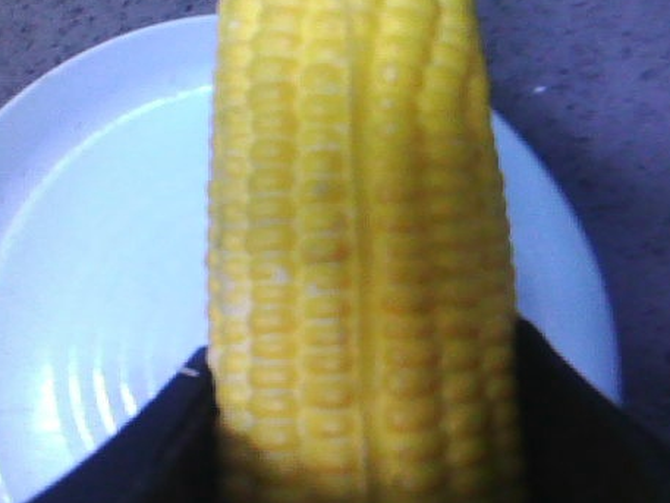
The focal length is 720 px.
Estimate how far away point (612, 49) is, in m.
0.216
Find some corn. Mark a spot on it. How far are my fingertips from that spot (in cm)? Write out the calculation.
Where the fingertips would meet: pixel (377, 396), depth: about 11.7 cm
Corn: pixel (356, 217), depth: about 9.3 cm
Forward = object depth - fingertip depth = 9.3 - 11.7 = -2.4 cm
Right of the fingertips: about -0.3 cm
Down from the fingertips: about -2.9 cm
Total distance = sqrt(forward^2 + right^2 + down^2) = sqrt((-2.4)^2 + (-0.3)^2 + (-2.9)^2) = 3.8 cm
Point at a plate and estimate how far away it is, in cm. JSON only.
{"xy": [57, 305], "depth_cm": 20.3}
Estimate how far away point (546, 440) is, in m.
0.093
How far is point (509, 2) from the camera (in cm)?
22.1
